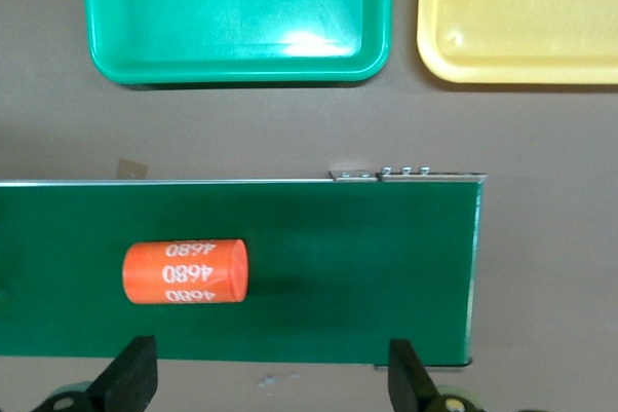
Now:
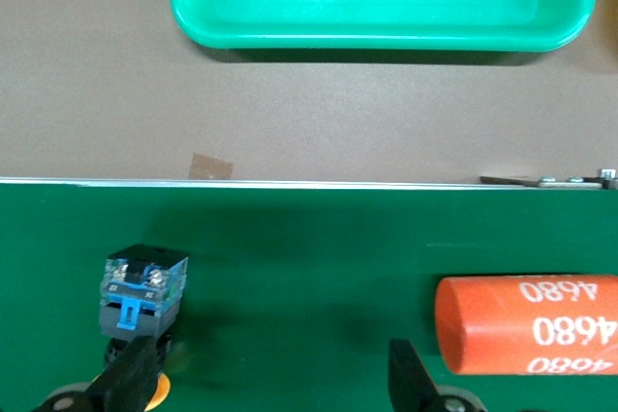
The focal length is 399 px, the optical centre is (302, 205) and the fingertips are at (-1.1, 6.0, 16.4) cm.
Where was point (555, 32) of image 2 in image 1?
[363, 66]
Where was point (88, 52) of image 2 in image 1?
[37, 85]
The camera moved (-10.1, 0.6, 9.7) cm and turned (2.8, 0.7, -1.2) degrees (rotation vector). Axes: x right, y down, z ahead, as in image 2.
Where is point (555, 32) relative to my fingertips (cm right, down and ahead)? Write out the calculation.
Match in image 1: (363, 66)
Lens distortion: small
With the camera's turn undone = (363, 66) rotated by (-2.8, -0.7, 1.2) degrees = (360, 89)
Parallax in x = 360 - 555 = -195 px
Pixels from centre = 360 - 302 = 58 px
Depth = (focal length * move right - pixels from centre * move ahead) / parallax = (399 * (-10.1) - 58 * 9.7) / (-195) = (-4029.9 - 562.6) / (-195) = -4592.5 / (-195) = 23.6 cm
Right of the camera: about 15.2 cm
Down from the camera: about -10.3 cm
From the fingertips = (right, down, depth) - fingertips = (15.2, -10.3, 23.6) - (-1.1, 6.0, 16.4) = (16.3, -16.3, 7.2) cm
Would the fingertips close on that exact spot? no
